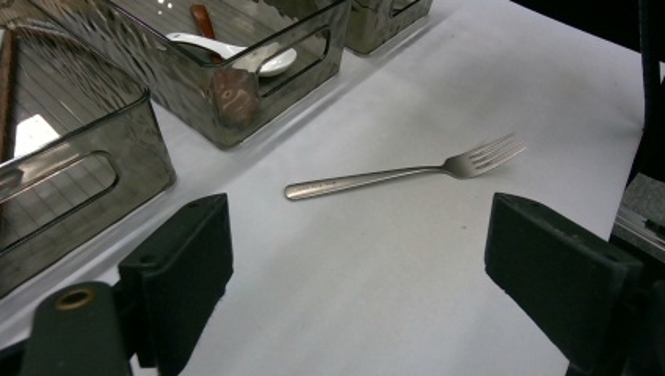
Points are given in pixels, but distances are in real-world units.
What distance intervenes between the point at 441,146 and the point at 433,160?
0.066 feet

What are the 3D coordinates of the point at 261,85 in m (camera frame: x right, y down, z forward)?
(-0.063, -0.091, 0.301)

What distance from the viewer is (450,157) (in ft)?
0.921

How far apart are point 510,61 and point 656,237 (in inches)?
40.98

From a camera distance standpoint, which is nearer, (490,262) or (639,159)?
(490,262)

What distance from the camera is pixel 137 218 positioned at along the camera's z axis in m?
0.218

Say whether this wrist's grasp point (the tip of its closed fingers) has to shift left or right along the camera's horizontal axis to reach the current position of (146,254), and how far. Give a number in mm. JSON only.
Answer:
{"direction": "left", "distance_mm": 46}

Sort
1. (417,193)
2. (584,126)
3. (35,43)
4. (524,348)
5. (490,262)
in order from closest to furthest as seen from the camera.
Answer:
(490,262) → (524,348) → (417,193) → (35,43) → (584,126)

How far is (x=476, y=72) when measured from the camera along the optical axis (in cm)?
36.5

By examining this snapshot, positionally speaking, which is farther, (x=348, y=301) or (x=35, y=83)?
(x=35, y=83)

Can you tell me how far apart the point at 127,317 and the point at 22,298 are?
0.596 feet

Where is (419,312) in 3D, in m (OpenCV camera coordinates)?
(0.053, 0.076, 0.208)

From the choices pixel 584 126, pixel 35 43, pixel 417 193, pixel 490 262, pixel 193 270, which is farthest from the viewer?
pixel 584 126

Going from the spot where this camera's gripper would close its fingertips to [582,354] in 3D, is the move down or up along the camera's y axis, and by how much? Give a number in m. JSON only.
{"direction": "down", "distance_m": 0.027}

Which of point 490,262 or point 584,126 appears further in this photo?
point 584,126

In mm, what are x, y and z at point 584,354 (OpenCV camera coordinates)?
(51, 34, 68)

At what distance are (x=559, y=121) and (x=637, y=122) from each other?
0.308ft

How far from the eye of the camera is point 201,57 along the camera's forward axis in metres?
0.310

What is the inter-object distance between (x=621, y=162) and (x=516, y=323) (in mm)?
213

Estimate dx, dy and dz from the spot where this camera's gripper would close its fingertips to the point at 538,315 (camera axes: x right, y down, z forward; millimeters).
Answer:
(39, 23, -34)

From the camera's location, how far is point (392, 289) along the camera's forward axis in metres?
0.214

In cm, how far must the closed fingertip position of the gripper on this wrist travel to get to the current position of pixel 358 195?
13.9

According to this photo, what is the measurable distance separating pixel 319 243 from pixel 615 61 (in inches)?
17.90

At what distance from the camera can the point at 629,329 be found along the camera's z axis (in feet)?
0.205

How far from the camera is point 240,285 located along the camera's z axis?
8.00 inches

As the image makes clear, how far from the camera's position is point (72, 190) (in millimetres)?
222

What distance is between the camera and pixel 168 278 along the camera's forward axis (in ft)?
0.212
